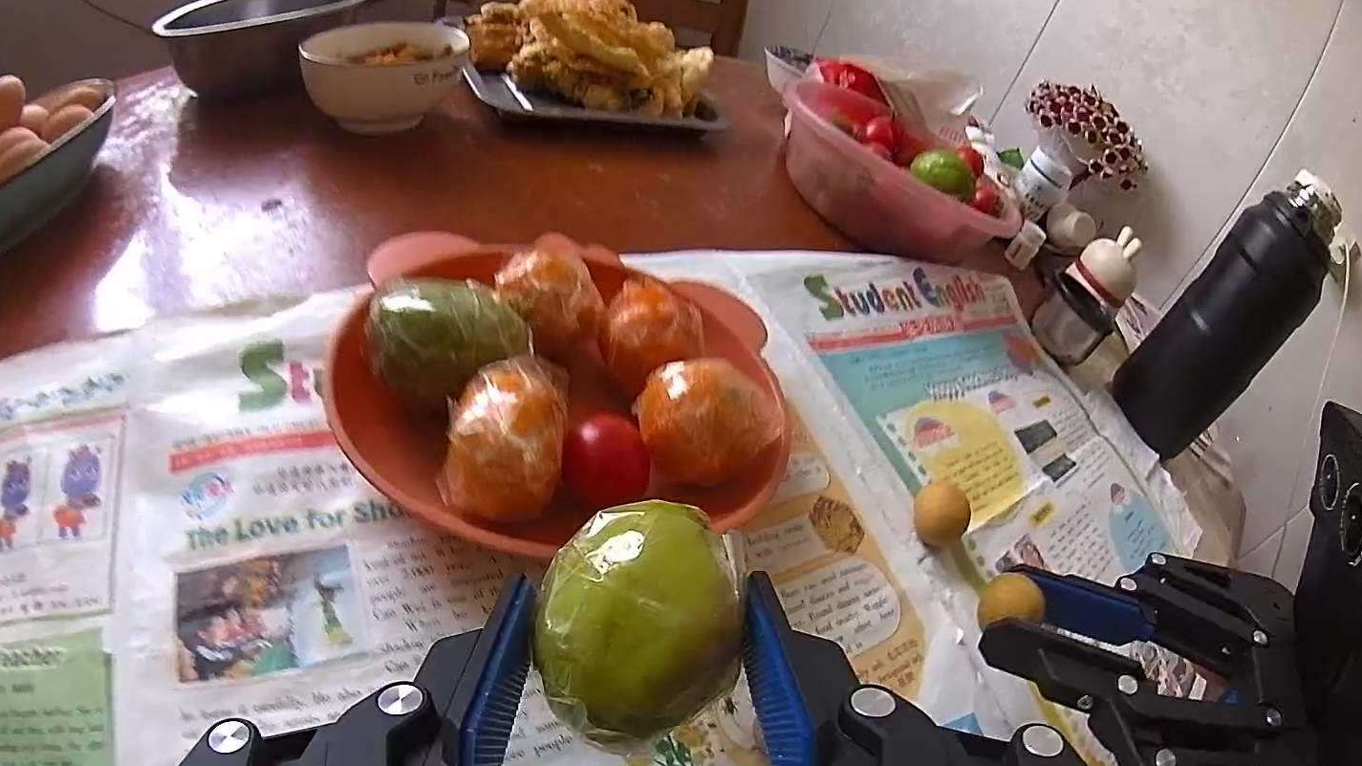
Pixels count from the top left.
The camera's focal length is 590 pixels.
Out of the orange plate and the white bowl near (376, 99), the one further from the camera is the white bowl.
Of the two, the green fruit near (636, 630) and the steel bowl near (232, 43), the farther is the steel bowl.
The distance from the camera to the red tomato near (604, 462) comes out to 18 cm.
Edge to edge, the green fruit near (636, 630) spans 4 cm.
